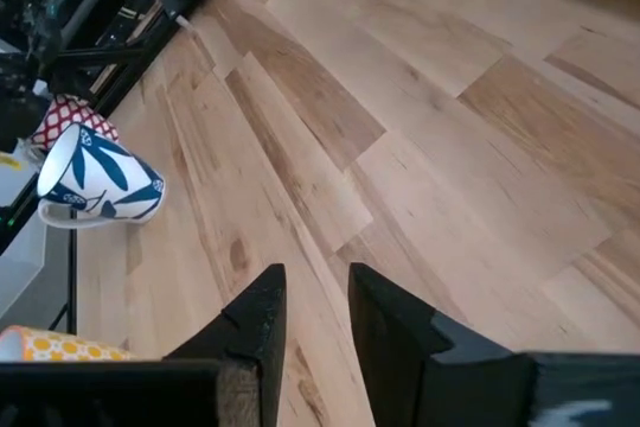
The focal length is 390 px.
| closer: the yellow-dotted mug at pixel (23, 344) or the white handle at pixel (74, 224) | yellow-dotted mug |
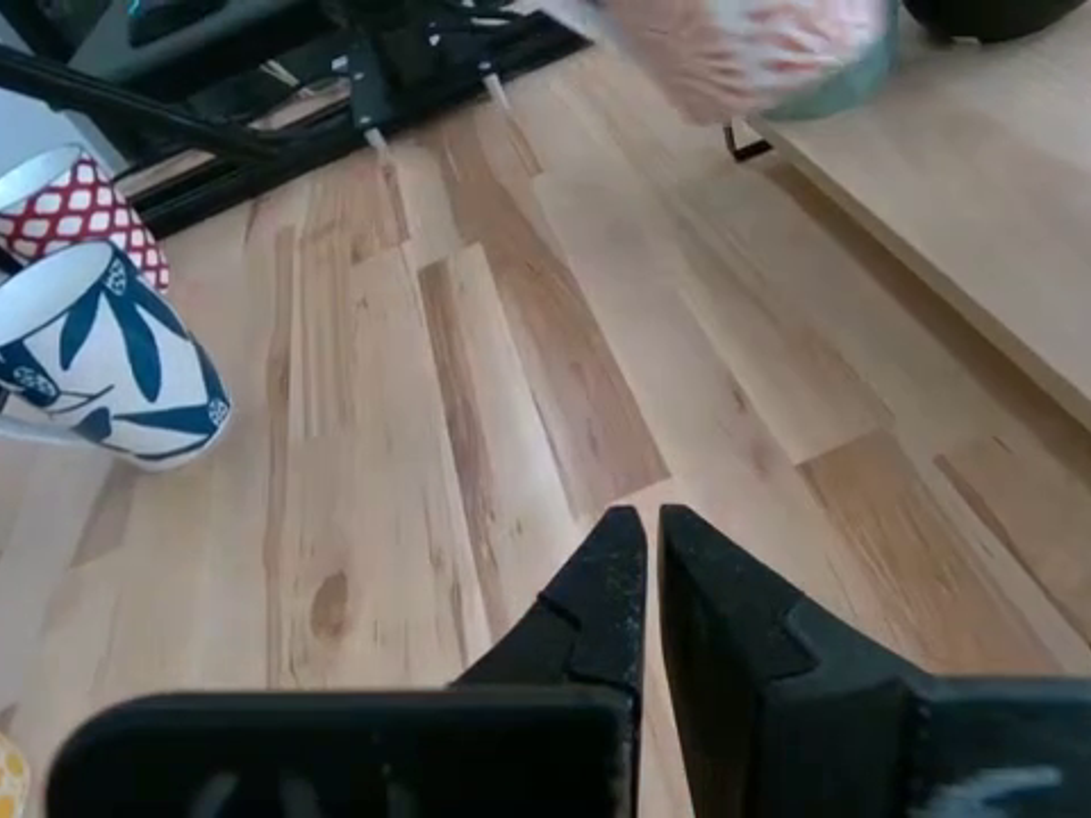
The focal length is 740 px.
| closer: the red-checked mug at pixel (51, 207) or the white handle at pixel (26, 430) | white handle |
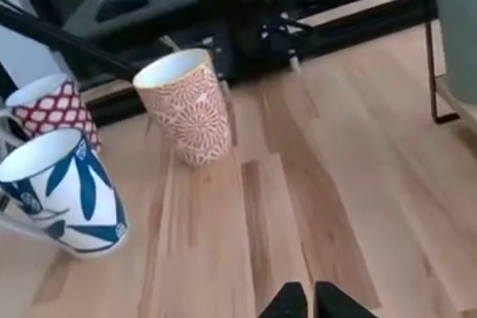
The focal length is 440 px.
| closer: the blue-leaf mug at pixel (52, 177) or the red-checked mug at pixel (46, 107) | blue-leaf mug |
